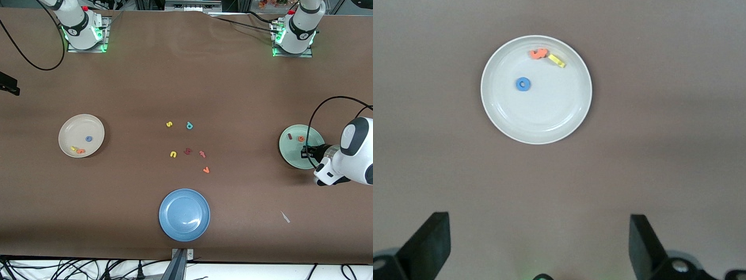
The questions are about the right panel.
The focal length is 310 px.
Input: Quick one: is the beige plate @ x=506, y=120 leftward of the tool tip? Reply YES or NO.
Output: YES
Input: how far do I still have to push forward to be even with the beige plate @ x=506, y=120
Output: 418 millimetres from the fingertips.
